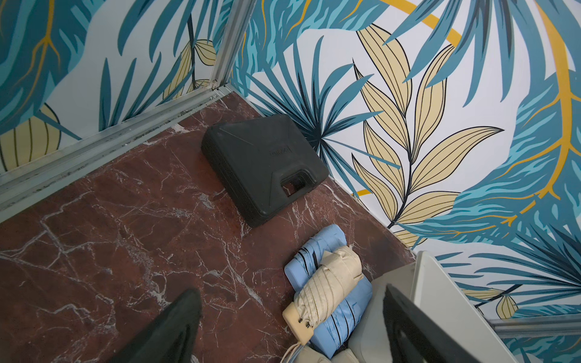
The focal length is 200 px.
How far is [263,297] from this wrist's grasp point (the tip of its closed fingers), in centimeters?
27.6

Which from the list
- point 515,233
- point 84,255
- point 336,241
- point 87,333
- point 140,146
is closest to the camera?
point 87,333

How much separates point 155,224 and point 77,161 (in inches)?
5.70

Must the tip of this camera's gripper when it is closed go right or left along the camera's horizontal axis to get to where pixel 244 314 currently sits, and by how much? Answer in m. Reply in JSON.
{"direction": "left", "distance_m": 0.068}

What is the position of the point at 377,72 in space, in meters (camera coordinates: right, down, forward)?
(0.192, -0.223, 0.447)

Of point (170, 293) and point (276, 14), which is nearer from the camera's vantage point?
point (170, 293)

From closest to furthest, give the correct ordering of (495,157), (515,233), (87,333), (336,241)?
(87,333) < (336,241) < (495,157) < (515,233)

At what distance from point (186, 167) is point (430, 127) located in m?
0.532

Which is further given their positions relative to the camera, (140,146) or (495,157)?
(495,157)

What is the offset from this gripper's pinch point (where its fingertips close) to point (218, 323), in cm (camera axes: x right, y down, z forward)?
(-10.1, 13.7, 19.0)

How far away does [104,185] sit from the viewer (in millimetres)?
292

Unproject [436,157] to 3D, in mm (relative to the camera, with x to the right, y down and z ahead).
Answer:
(360, -54, 500)

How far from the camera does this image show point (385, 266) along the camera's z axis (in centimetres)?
54.0

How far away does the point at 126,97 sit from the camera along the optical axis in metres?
0.372

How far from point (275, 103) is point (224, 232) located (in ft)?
1.215

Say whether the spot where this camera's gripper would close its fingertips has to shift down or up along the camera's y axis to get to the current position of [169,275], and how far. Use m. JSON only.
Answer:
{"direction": "down", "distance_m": 0.073}

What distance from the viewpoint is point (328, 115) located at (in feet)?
1.768

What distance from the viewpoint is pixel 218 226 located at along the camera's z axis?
0.352 m

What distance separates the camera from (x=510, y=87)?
1.274 ft

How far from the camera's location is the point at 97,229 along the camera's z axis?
0.264 metres

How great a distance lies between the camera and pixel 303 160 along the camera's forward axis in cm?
46.1

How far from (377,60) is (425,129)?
185 millimetres

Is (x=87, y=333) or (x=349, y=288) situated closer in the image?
(x=87, y=333)

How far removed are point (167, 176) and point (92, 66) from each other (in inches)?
6.72

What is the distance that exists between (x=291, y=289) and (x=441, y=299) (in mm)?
310

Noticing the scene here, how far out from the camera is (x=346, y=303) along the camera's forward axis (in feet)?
1.215

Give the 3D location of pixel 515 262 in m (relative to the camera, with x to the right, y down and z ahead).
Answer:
(0.646, 0.220, 0.581)
